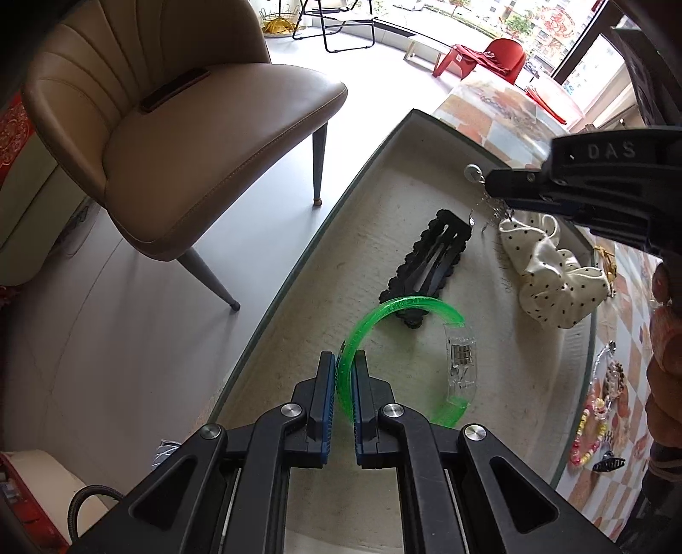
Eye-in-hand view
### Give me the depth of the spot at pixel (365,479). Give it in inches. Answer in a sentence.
Measured from the camera, the spot at pixel (365,479) is 5in away.

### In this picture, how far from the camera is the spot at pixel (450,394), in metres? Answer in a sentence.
The camera is separated from the spot at pixel (450,394) by 0.13m.

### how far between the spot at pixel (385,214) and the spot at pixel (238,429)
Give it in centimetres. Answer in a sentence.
Measured point to point, the spot at pixel (385,214) and the spot at pixel (238,429) are 14cm apart.

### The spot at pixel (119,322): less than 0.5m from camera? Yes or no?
No

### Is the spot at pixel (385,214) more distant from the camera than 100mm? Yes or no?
Yes

